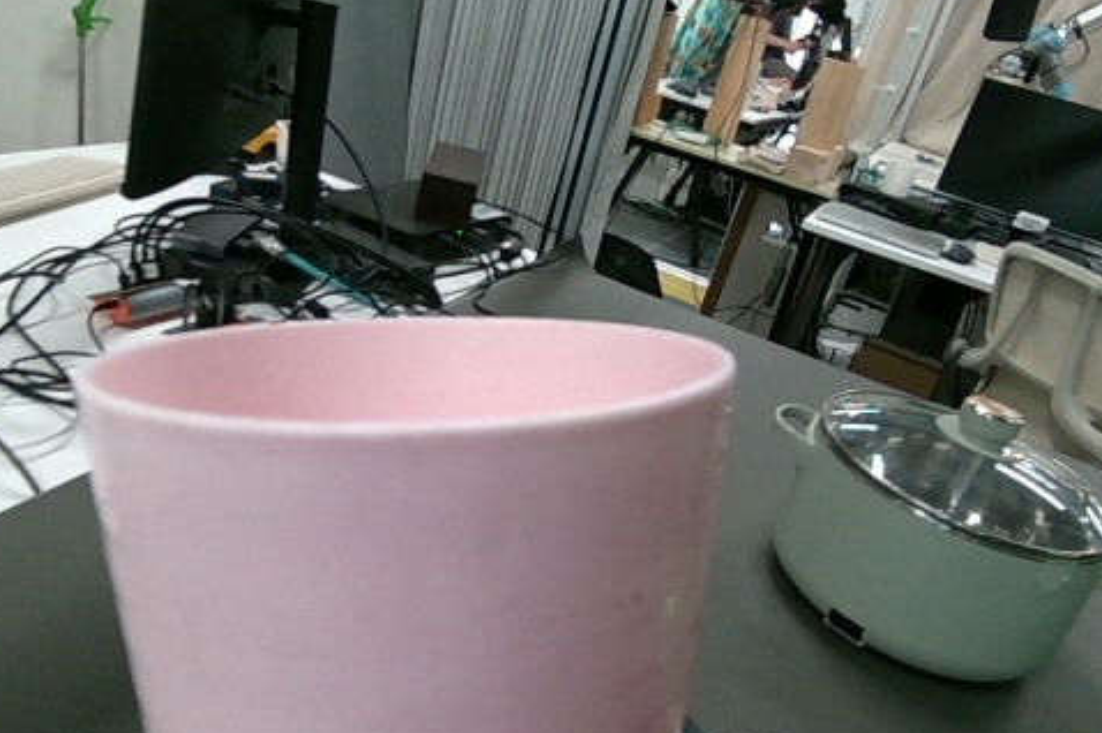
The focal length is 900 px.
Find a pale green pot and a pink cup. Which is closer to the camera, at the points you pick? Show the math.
Pale green pot: pixel (950, 538), depth ~ 62.8 cm
Pink cup: pixel (423, 607), depth ~ 7.3 cm
Depths: 7.3 < 62.8
Closer to the camera: pink cup
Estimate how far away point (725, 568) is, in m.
0.757
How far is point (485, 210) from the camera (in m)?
1.384
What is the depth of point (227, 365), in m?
0.115
